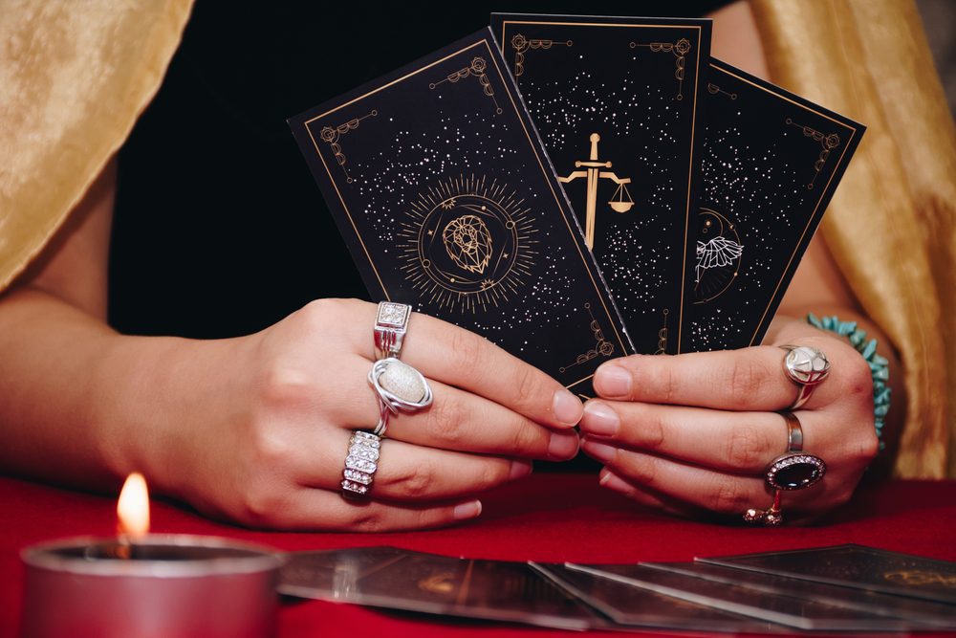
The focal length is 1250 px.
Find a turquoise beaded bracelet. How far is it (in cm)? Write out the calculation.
Pixel: (871, 362)
Opposite edges: (835, 315), (885, 446)
Size in the image = sqrt((885 - 835)^2 + (446 - 315)^2) = 140 px
Physical size: about 5.6 cm
Distance from the camera = focal length * physical size / size in the image = 1250 * 5.6 / 140 = 50.0 cm
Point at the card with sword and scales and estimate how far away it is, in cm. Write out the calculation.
Pixel: (620, 145)
Opposite edges: (586, 16), (675, 352)
Size in the image = sqrt((675 - 586)^2 + (352 - 16)^2) = 348 px
Physical size: about 10.8 cm
Distance from the camera = focal length * physical size / size in the image = 1250 * 10.8 / 348 = 38.8 cm
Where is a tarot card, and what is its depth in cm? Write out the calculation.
Pixel: (462, 210)
Opposite edges: (361, 87), (594, 368)
Size in the image = sqrt((594 - 361)^2 + (368 - 87)^2) = 365 px
Physical size: about 11.1 cm
Distance from the camera = focal length * physical size / size in the image = 1250 * 11.1 / 365 = 38.0 cm
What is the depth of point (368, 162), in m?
0.381
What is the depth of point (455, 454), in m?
0.359
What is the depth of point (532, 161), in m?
0.379
